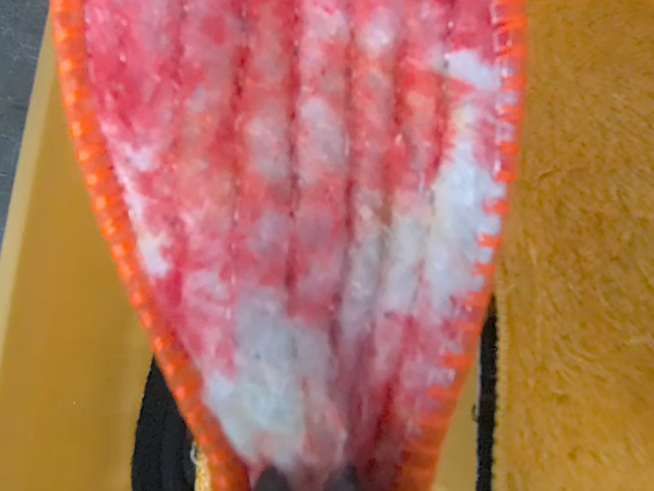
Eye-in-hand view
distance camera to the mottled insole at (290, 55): 8.5 centimetres.
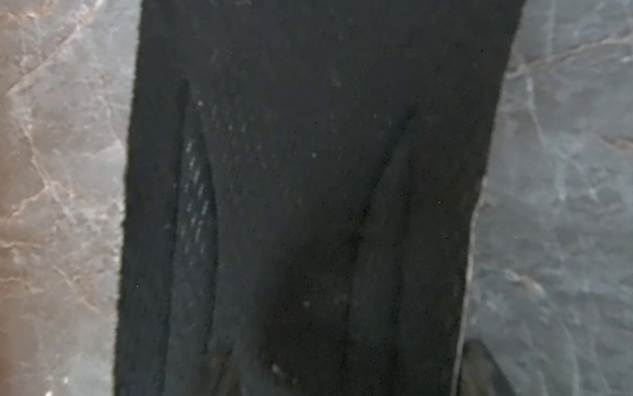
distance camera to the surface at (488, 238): 9.9 centimetres.
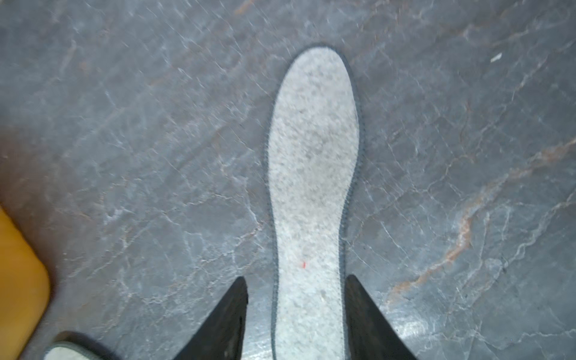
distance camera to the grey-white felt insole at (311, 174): 16.5 centimetres.
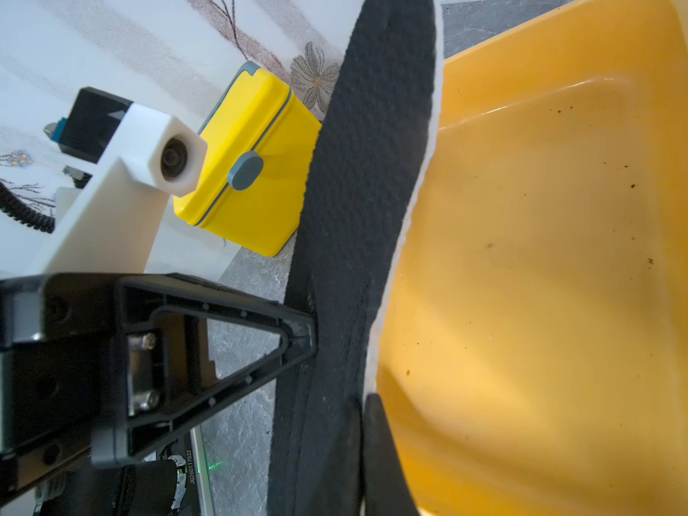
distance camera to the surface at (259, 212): 41.9 centimetres.
